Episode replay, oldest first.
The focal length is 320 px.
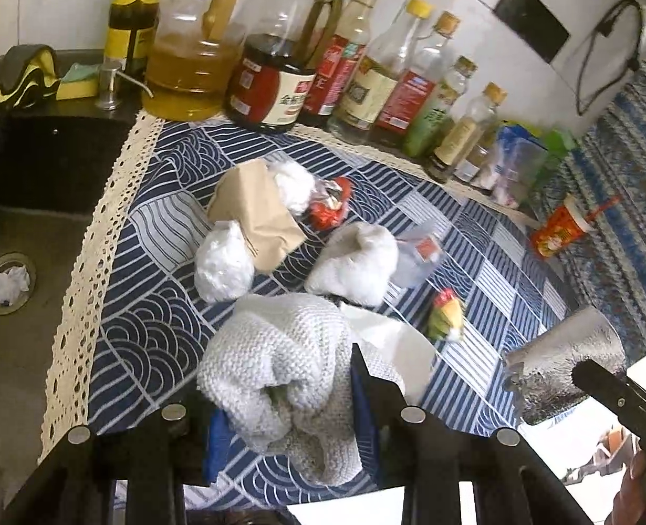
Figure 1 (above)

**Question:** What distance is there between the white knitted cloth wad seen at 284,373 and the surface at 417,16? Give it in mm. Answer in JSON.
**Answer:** {"answer_mm": 437}

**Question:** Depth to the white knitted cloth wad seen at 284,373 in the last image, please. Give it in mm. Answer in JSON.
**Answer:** {"answer_mm": 86}

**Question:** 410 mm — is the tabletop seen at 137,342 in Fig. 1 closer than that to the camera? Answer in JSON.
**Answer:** {"answer": true}

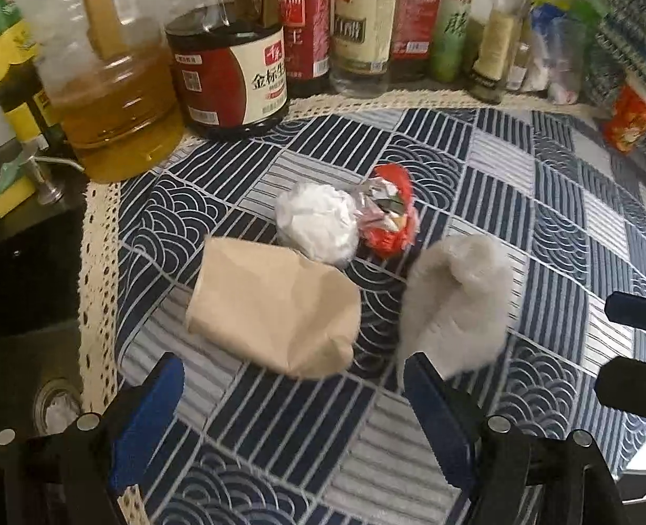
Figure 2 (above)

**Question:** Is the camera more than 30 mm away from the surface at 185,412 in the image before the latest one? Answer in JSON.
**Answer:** {"answer": true}

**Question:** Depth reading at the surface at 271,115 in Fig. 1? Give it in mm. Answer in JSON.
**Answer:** {"answer_mm": 372}

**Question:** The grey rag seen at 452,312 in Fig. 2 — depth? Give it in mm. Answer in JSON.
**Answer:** {"answer_mm": 153}

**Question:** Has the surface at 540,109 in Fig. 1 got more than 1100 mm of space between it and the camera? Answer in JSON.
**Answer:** {"answer": false}

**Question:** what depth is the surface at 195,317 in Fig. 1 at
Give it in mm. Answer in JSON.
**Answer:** {"answer_mm": 227}

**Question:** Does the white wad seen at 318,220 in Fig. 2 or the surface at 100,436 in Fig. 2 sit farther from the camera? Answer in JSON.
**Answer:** {"answer": "white wad seen at 318,220 in Fig. 2"}

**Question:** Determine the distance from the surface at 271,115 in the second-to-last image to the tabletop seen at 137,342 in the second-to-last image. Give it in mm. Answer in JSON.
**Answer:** {"answer_mm": 305}

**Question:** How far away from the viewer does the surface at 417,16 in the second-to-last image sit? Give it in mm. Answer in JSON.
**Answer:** {"answer_mm": 315}

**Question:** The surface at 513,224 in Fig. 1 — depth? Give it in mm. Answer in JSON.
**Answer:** {"answer_mm": 584}

